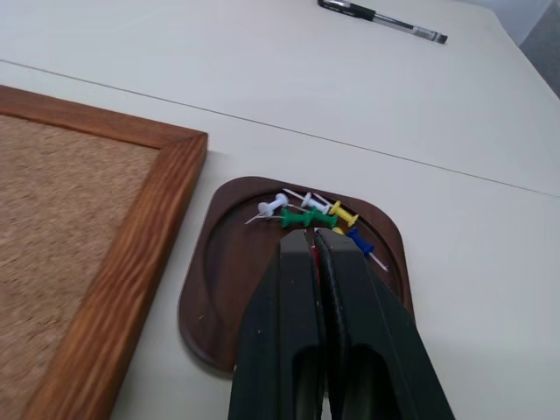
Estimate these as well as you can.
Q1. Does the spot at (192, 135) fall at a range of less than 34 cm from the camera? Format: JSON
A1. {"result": true}

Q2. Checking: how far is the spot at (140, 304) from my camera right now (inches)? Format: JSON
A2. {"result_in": 4.5}

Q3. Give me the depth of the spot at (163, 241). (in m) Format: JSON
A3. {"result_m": 0.132}

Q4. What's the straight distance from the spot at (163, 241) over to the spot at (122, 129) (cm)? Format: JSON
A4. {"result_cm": 7.0}

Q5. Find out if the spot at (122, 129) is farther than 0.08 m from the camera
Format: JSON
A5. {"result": true}

